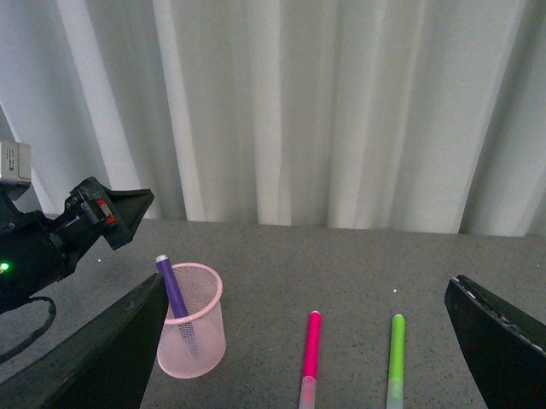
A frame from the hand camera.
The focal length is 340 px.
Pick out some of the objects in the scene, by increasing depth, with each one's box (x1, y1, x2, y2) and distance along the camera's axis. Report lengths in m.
pink mesh cup: [157, 263, 226, 378]; 0.347 m
green marker: [386, 314, 405, 409]; 0.352 m
pink marker: [299, 311, 322, 409]; 0.391 m
white curtain: [0, 0, 546, 235]; 0.560 m

